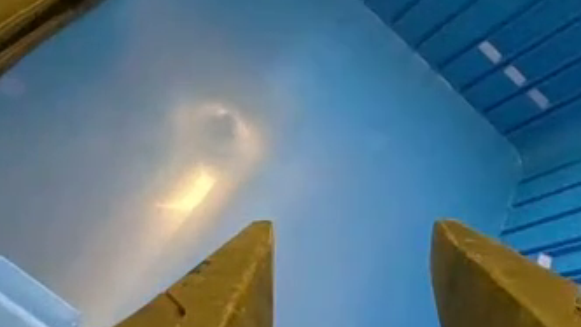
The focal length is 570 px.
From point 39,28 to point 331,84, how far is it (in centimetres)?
23.1

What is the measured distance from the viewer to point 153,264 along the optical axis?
14.10 inches

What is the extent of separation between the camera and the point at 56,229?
1.110 ft

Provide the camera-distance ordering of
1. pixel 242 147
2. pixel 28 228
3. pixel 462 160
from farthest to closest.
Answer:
pixel 462 160 → pixel 242 147 → pixel 28 228

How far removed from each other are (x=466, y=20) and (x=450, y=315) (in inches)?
17.52

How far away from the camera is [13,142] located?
342mm

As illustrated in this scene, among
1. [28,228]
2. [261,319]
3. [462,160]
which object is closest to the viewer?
[261,319]

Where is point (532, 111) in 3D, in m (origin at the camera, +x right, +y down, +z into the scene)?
(0.229, -0.050, 0.525)

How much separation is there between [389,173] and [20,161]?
0.278 metres

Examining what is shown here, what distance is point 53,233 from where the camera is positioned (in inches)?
13.25

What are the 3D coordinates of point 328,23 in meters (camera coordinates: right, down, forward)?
(0.034, -0.124, 0.498)

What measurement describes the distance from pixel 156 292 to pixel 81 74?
0.495 ft

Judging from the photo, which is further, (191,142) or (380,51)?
(380,51)

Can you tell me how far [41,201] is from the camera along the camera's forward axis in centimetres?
33.9

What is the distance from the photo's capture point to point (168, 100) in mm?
400

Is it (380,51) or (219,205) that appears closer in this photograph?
(219,205)

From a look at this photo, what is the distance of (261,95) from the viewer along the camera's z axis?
439 mm

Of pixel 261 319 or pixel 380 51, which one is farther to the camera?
pixel 380 51

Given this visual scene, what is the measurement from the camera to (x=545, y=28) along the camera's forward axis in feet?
1.525

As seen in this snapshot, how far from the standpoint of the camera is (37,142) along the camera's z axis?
349 mm

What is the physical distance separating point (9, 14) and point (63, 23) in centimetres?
7.0

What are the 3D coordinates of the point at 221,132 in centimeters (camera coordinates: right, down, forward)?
(-5.0, -2.3, 41.2)

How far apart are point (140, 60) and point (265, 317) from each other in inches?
13.23
